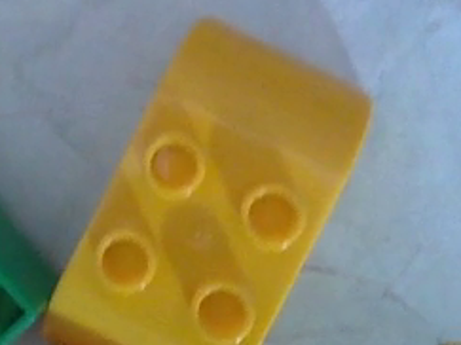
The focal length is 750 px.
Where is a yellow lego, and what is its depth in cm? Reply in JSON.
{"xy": [241, 154], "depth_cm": 11.0}
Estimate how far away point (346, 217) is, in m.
0.128
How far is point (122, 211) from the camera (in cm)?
11.4
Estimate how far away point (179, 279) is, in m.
0.112
